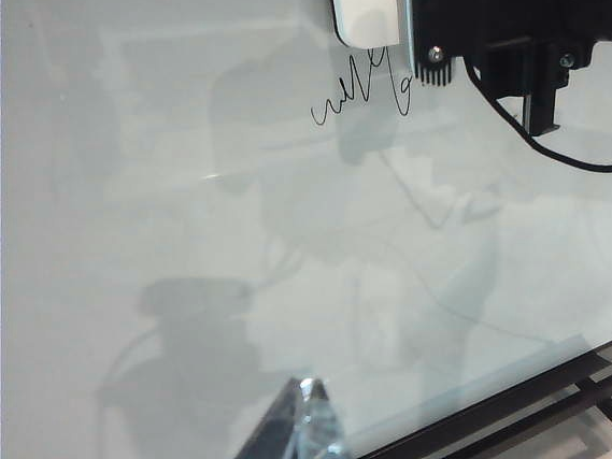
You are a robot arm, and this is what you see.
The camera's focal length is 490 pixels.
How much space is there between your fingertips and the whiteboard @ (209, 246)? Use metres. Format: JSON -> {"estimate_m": 0.309}
